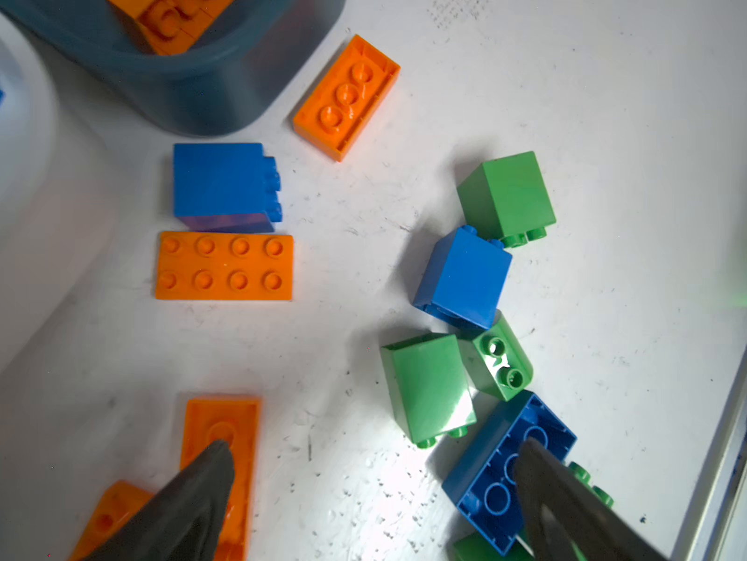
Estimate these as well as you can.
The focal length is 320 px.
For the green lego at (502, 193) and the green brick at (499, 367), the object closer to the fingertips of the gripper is the green brick.
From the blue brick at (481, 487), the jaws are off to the left as seen in the photo.
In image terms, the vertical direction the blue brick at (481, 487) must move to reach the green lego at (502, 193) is up.
